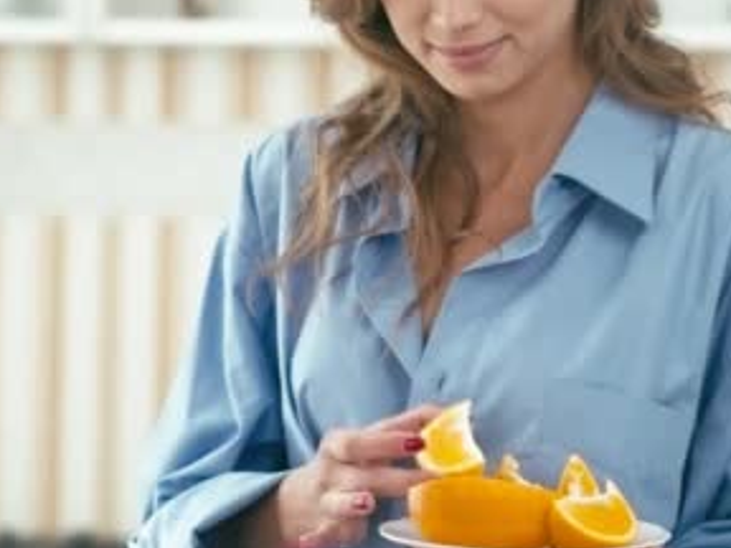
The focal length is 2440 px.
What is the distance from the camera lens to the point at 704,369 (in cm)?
167

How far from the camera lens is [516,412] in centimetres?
165

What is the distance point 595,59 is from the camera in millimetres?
1765

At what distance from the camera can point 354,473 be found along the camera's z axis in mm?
1568

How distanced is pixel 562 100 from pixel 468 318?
0.19 meters

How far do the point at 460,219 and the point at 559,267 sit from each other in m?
0.11

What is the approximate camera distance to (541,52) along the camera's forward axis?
171cm

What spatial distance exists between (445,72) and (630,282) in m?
0.19

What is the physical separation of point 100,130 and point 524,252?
1.95 m

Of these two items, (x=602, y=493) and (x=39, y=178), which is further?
(x=39, y=178)

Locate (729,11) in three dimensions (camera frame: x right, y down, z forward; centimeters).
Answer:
(50, -36, 336)

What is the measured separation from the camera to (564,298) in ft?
5.52

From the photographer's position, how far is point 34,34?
339 centimetres

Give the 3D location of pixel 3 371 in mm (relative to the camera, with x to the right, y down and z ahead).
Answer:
(-537, 145, 3614)

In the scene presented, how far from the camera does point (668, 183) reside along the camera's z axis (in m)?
1.71

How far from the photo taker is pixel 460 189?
179 centimetres

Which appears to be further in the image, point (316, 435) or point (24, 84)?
point (24, 84)

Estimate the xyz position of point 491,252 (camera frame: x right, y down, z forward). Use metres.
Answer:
(0.09, -0.02, 1.72)

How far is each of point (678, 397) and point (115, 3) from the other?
1.98 metres

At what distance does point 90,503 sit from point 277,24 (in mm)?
782
